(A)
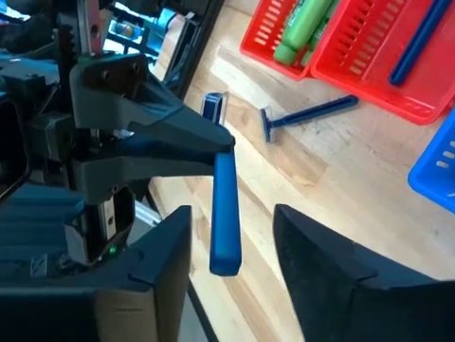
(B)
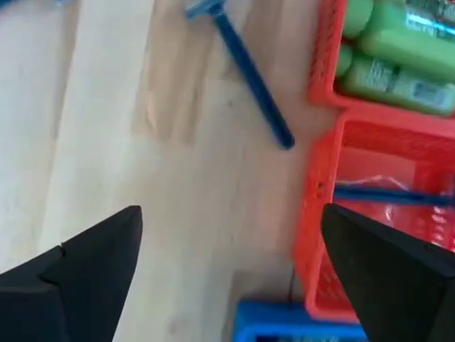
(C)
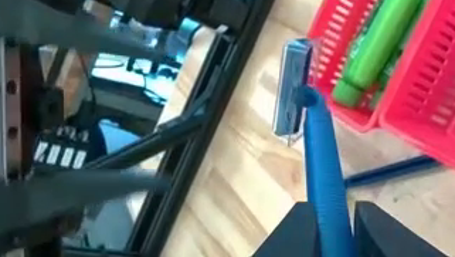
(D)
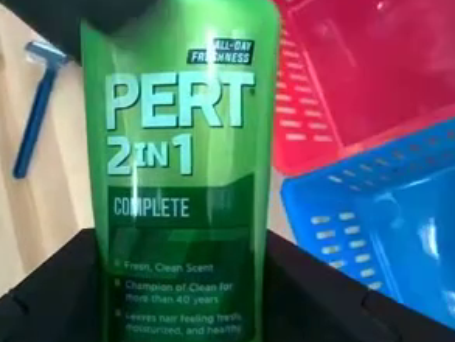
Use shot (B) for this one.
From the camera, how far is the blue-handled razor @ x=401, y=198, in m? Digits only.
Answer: 0.234
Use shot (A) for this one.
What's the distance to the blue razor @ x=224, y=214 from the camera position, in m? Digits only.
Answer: 0.109
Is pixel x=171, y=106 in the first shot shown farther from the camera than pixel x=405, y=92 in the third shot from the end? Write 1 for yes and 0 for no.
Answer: 0
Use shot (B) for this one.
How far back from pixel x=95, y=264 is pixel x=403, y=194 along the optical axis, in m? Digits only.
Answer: 0.165
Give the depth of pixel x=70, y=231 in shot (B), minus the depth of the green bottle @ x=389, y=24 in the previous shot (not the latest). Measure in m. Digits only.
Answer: -0.120
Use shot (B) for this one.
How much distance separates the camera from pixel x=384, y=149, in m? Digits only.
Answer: 0.222
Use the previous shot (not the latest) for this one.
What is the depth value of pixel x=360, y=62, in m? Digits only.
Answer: 0.325
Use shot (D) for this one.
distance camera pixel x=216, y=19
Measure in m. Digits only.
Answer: 0.082
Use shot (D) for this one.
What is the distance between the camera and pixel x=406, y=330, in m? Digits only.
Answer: 0.068
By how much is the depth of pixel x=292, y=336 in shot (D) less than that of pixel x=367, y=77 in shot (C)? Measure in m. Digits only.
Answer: 0.243
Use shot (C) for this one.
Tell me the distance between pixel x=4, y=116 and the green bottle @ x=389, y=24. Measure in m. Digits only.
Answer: 0.239
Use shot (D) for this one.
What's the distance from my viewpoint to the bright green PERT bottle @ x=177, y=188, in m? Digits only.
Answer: 0.083
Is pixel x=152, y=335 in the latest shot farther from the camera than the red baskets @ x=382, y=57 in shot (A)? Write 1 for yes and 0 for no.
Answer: 0
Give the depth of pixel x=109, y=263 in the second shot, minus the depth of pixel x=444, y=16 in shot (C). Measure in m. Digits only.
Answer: -0.196
